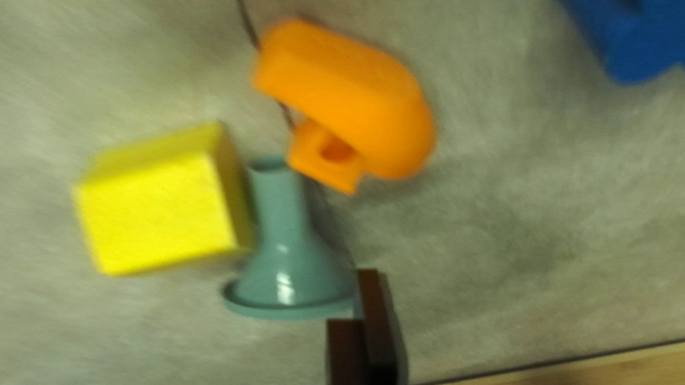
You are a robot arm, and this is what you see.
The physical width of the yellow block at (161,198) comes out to five centimetres.
